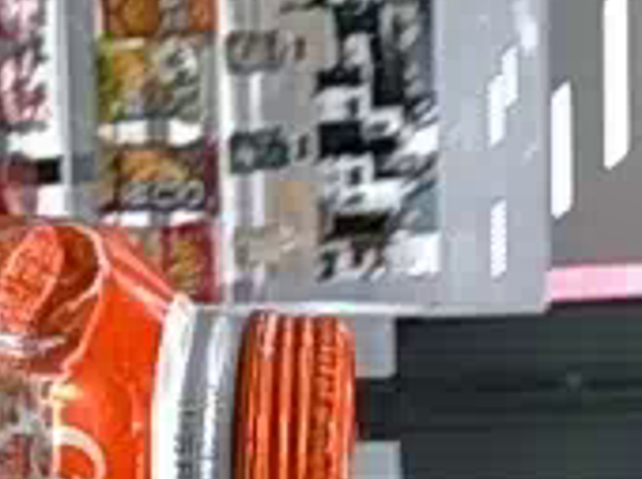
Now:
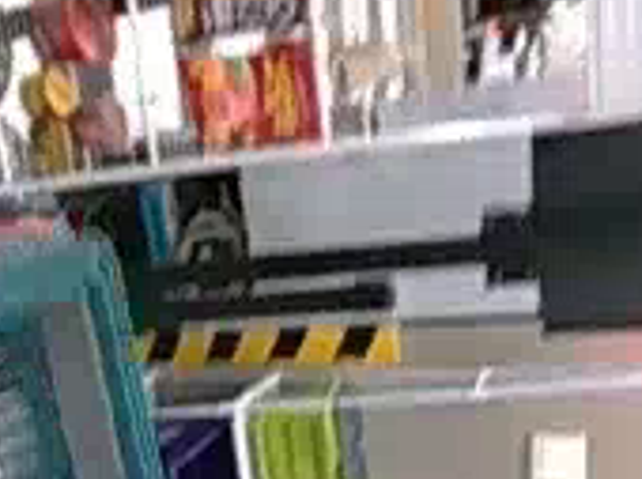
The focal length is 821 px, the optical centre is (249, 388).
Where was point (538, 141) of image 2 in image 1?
[401, 322]
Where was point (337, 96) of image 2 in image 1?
[235, 272]
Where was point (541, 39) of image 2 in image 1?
[385, 260]
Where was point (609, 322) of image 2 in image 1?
out of view
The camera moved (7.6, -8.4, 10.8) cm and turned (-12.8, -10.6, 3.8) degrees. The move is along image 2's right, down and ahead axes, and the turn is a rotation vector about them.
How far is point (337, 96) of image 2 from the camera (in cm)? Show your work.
Same point in image 1: (235, 272)
Lens distortion: small
With the camera's turn undone = (235, 272) rotated by (12.8, 10.6, -3.8) degrees = (378, 68)
Disparity in x = 378 - 337 = 41 px
Pixels from centre = 378 - 249 = 129 px
Depth = (focal length · move right - pixels from centre · move ahead) / disparity = (821 · 7.6 - 129 · 10.8) / 41 = (6239.6 - 1393.2) / 41 = 4846.4 / 41 = 118.2 cm
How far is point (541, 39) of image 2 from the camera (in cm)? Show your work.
Same point in image 1: (385, 260)
Lens distortion: small
With the camera's turn undone = (385, 260) rotated by (12.8, 10.6, -3.8) degrees = (547, 34)
Disparity in x = 547 - 541 = 6 px, too small to triangulate
Estimated depth ≈ 642.7 cm
